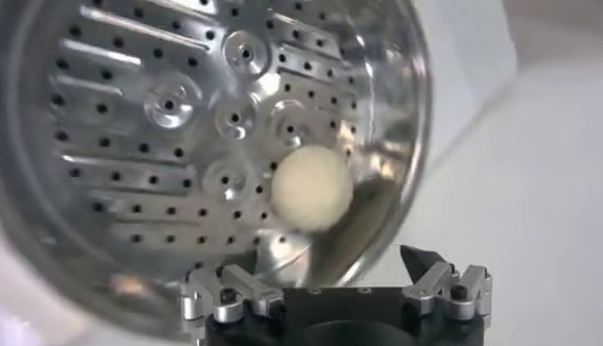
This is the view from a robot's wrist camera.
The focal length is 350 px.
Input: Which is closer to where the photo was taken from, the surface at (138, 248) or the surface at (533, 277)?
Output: The surface at (138, 248)
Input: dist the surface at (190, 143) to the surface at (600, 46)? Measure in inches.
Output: 29.8 inches
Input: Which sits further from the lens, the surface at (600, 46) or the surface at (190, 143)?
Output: The surface at (600, 46)
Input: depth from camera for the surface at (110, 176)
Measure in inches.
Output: 9.9 inches
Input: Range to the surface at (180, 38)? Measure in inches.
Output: 10.2 inches
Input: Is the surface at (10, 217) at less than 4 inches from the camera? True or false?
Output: False
